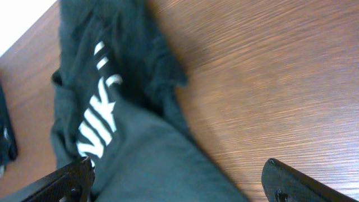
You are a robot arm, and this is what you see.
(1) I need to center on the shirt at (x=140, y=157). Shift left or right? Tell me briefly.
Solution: From the hand's current position, the shirt at (x=140, y=157) is to the left.
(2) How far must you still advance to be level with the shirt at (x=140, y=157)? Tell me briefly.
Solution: The remaining forward travel before the fingers are even with the shirt at (x=140, y=157) is 15cm.
